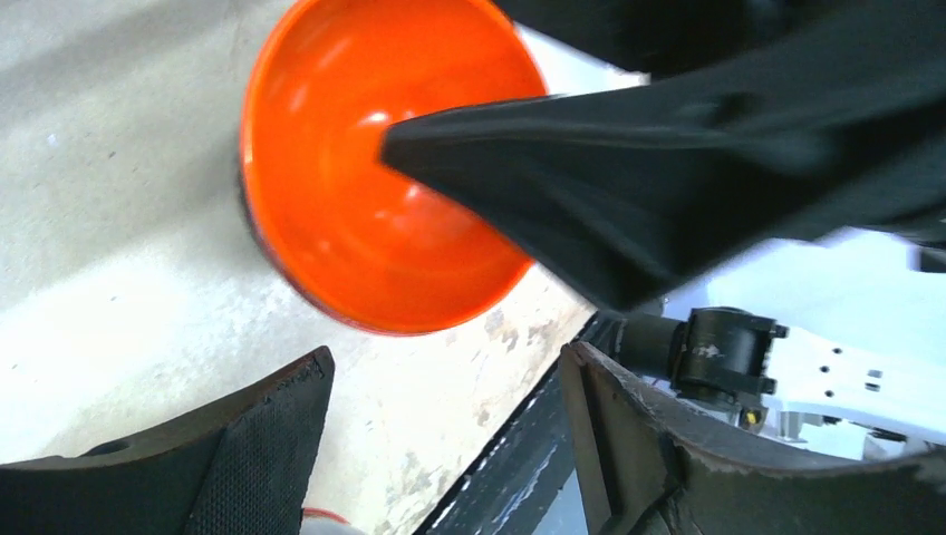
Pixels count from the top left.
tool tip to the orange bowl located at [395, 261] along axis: 4.6 cm
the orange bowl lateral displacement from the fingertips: left 2.5 cm
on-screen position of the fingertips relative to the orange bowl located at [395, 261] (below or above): below
